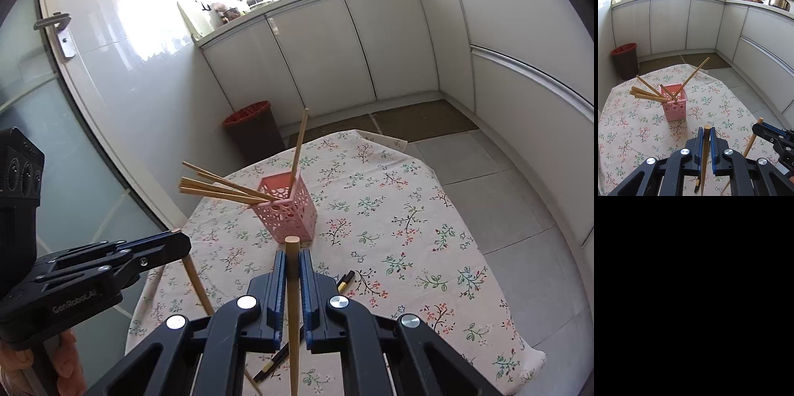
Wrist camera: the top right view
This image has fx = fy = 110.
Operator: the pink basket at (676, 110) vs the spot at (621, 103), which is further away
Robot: spot at (621, 103)
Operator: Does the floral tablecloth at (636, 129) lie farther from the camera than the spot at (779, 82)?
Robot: No.
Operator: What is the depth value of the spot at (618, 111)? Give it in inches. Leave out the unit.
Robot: 14.5
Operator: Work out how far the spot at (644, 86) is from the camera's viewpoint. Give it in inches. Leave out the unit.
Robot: 18.3
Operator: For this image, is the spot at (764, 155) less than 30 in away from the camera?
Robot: Yes.
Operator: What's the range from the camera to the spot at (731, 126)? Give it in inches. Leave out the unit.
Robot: 14.3
